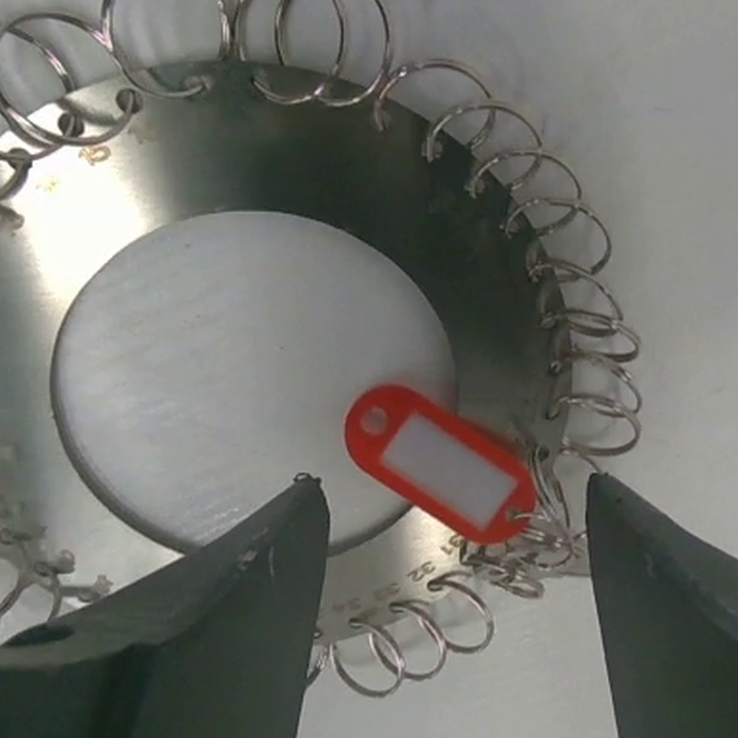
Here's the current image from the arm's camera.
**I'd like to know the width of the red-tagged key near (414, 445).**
Around 0.9 inches.

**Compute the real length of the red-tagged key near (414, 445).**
Around 1.9 inches.

